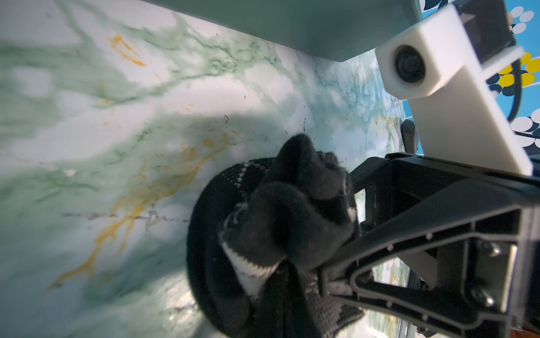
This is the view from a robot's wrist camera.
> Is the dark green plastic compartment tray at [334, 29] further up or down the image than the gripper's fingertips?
up
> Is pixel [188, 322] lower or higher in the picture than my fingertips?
lower
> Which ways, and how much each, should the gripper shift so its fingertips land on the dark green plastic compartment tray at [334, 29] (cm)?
4 right / 10 up / 10 forward
